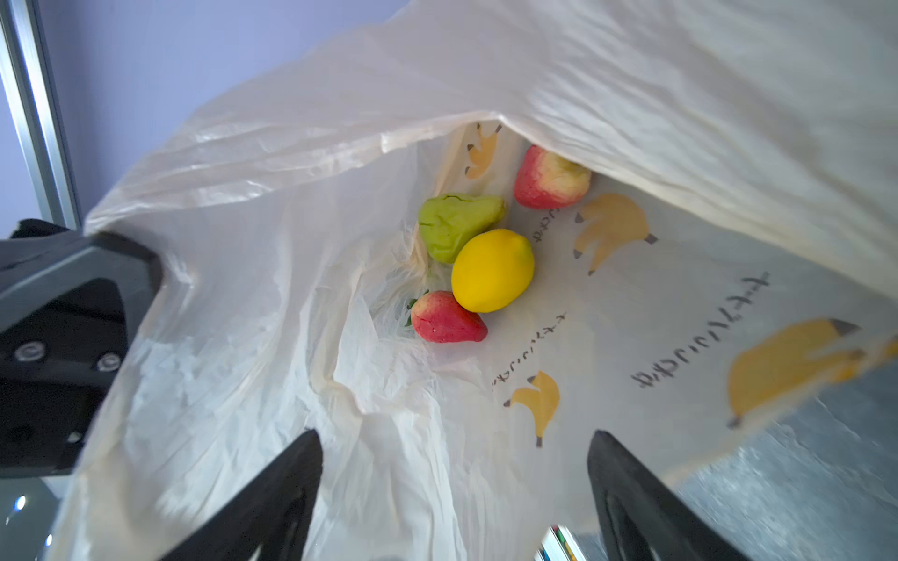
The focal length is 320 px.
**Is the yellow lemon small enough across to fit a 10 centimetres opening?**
yep

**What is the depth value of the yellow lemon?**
26.0 centimetres

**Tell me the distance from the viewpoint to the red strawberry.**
29.3 centimetres

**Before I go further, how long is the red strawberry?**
6.5 centimetres

